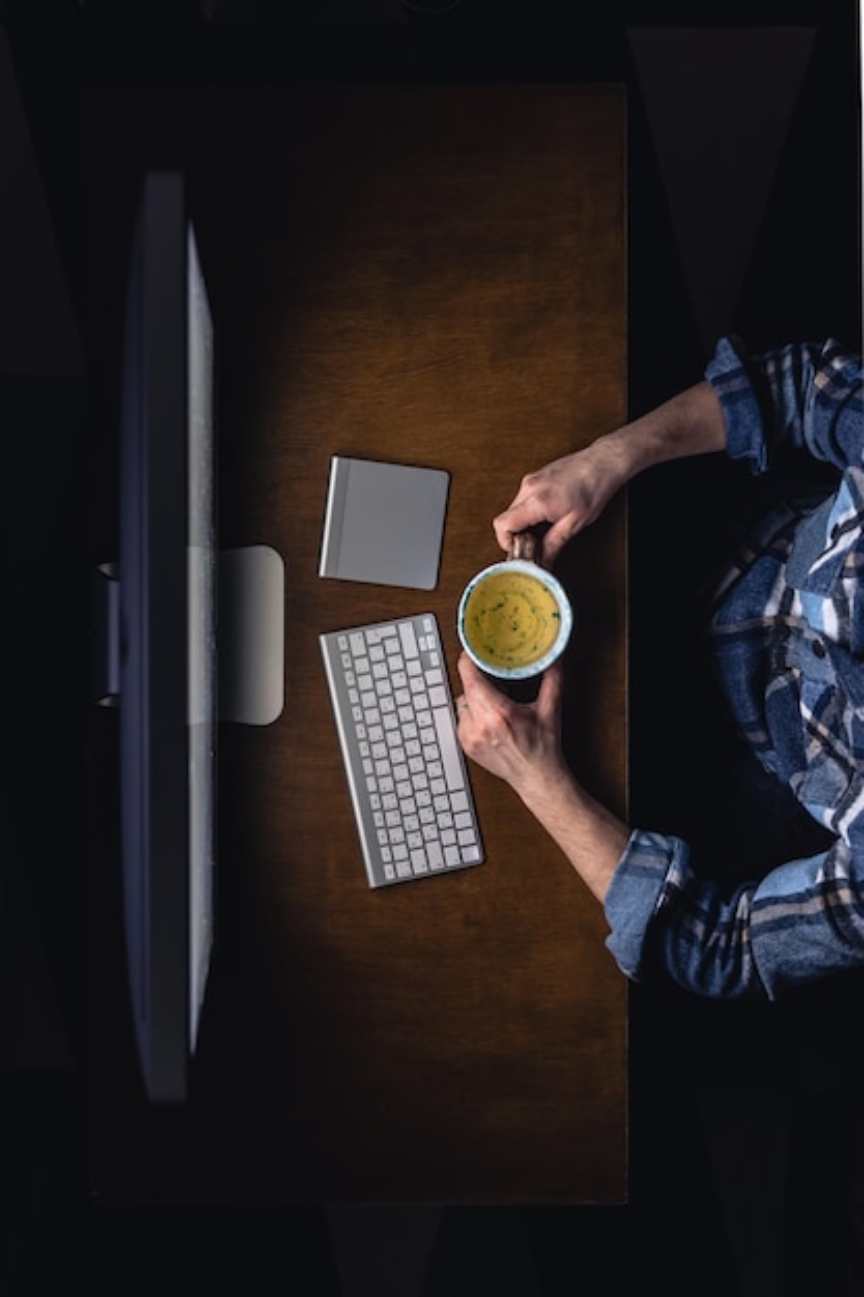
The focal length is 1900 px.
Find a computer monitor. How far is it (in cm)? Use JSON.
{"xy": [177, 632], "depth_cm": 145.0}
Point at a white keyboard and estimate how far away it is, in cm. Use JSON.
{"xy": [400, 748], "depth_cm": 187.7}
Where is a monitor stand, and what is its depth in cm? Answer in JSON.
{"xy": [235, 632], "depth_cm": 187.5}
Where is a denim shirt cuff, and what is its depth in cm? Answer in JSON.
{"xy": [639, 894], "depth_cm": 183.6}
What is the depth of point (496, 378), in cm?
188.5
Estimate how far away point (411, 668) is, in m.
1.879
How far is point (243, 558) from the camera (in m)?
1.872
